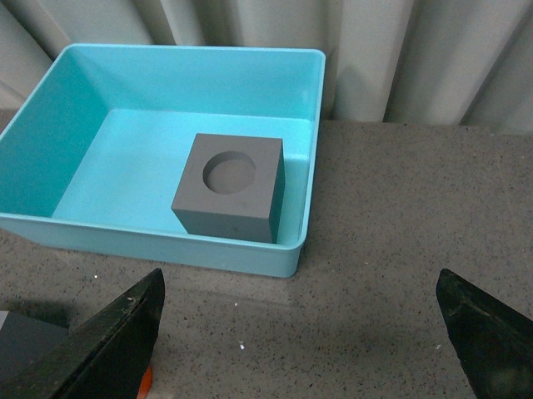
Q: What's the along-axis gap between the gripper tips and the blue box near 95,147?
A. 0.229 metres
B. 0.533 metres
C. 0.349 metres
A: C
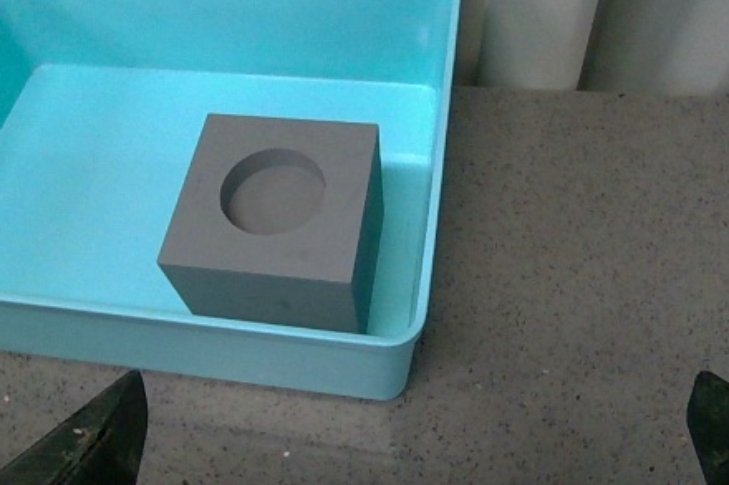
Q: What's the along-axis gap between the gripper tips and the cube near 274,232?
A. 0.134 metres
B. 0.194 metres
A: B
